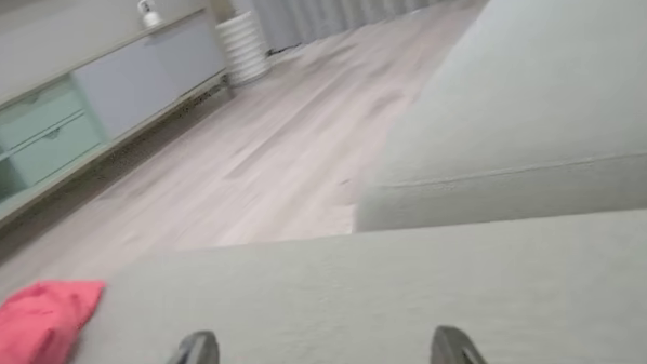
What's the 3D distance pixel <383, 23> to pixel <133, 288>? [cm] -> 354.4 cm
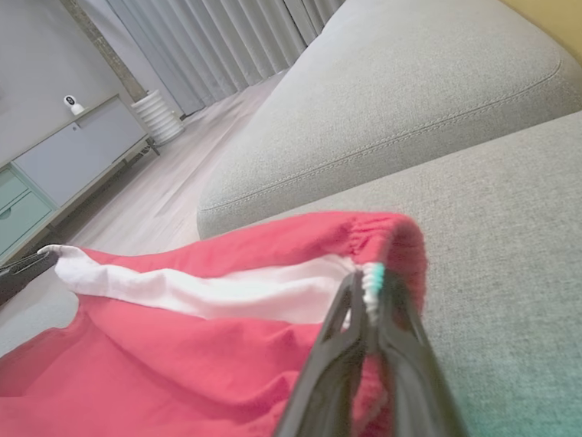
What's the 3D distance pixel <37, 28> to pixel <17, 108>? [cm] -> 67.3 cm
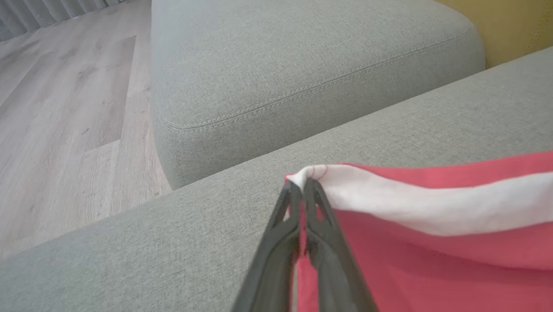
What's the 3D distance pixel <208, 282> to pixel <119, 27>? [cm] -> 252.5 cm
